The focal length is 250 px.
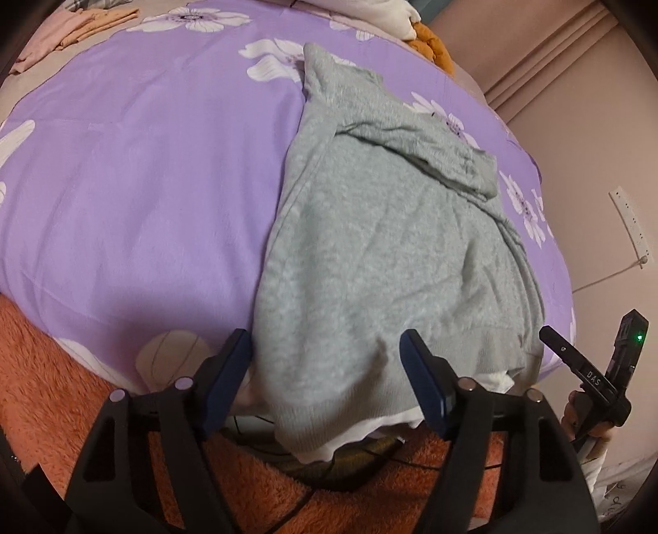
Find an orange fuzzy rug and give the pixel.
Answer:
(45,382)

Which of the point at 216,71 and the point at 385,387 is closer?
the point at 385,387

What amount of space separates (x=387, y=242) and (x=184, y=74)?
242 mm

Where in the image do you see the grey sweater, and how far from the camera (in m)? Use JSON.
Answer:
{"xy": [383, 255], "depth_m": 0.161}

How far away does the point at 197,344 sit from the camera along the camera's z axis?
0.101 meters

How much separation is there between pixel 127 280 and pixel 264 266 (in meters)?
0.069

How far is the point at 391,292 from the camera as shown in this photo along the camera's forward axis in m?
0.151

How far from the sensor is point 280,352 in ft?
0.349

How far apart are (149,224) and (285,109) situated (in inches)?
6.09

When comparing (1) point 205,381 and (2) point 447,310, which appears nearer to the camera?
(1) point 205,381

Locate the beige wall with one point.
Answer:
(576, 136)

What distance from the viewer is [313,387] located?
103mm

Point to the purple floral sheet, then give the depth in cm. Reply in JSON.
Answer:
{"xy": [144, 185], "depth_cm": 10.5}

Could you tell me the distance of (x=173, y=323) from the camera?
0.097 metres

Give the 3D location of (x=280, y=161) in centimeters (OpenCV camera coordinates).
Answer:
(-3.3, -7.1, 15.6)

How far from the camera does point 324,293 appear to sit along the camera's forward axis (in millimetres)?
122

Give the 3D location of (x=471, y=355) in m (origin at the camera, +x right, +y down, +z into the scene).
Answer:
(0.105, 0.064, 0.157)

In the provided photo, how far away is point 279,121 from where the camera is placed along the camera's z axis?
177 mm

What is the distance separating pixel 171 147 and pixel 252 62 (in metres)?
0.188

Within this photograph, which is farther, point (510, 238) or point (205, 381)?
point (510, 238)

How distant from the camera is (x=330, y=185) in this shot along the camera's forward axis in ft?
0.530
